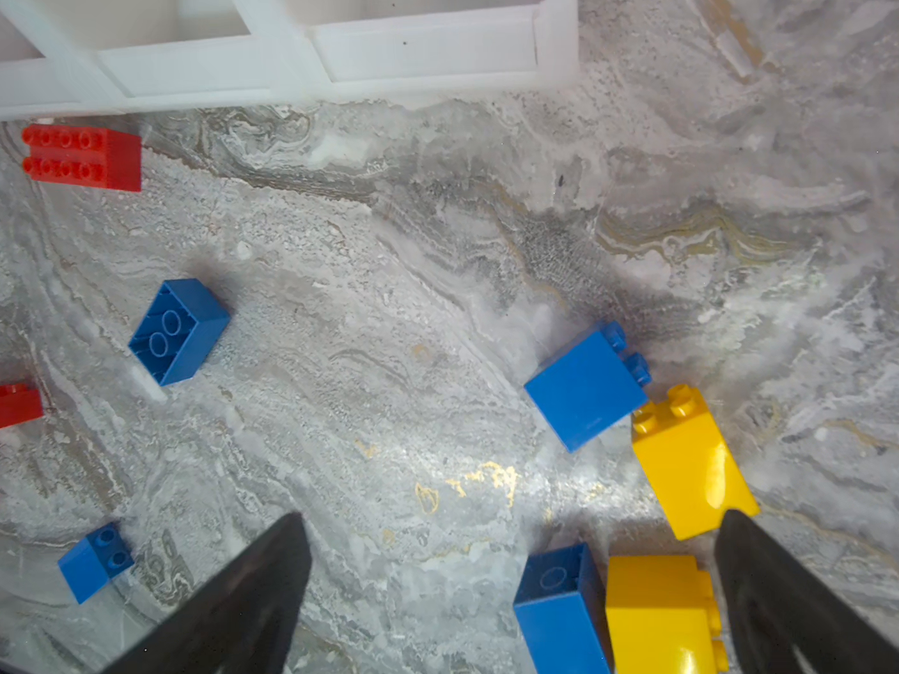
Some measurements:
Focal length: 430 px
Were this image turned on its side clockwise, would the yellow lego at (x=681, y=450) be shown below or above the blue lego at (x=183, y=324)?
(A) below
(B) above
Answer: A
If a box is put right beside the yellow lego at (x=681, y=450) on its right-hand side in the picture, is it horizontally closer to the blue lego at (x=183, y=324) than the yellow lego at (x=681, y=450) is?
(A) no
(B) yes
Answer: A
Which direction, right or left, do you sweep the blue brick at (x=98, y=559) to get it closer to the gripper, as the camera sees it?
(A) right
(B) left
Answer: A
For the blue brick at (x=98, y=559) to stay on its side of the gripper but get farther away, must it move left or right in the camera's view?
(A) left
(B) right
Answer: A
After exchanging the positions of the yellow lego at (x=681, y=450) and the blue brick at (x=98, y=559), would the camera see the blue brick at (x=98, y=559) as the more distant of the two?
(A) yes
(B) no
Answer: B
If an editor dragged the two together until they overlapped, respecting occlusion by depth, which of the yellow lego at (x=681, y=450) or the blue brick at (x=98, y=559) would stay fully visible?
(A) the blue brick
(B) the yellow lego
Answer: B
